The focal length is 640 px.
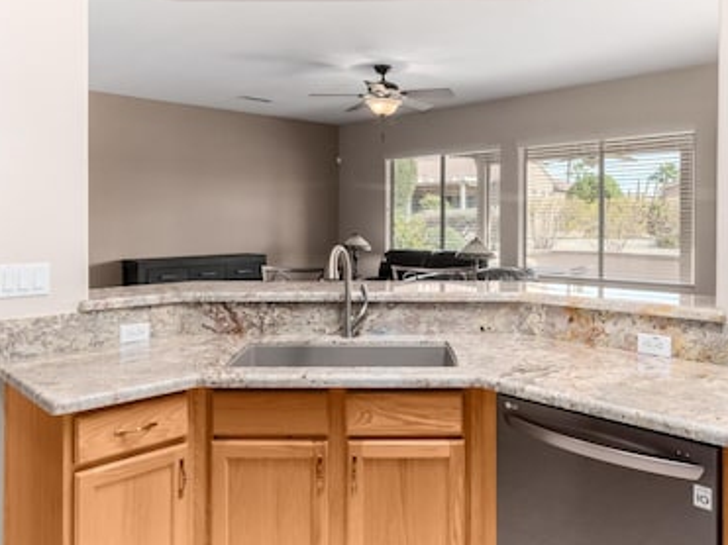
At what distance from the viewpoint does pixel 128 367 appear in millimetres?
2080

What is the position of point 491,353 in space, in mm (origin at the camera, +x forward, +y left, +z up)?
(2204, -444, -278)

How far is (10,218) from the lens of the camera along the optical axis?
217 cm

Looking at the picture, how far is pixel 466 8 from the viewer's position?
12.8 ft

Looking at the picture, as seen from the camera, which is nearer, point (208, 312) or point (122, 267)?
point (208, 312)

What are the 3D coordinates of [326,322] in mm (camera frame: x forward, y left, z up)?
(2568, 142, -194)

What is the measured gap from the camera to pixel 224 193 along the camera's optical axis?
26.0 feet

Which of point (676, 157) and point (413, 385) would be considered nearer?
point (413, 385)

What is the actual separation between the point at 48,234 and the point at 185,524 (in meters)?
1.07

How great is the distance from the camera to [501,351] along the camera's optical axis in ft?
7.33

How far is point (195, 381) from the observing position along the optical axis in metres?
1.96

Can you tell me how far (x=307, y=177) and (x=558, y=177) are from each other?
11.6 feet

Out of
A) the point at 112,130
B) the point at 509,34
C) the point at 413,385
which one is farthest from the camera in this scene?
the point at 112,130

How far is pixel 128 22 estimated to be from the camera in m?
4.31

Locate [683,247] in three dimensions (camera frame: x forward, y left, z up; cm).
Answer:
(563, -291, 22)

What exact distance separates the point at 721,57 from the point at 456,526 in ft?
5.45

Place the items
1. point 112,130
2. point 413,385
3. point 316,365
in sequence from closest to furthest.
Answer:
1. point 413,385
2. point 316,365
3. point 112,130

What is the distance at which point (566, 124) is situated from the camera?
20.7 ft

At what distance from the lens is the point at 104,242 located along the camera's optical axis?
6984 millimetres

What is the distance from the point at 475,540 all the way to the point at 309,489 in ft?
1.73

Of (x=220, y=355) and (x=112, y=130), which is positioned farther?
(x=112, y=130)

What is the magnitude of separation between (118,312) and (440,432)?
4.14 ft

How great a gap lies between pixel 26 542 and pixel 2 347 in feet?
1.97
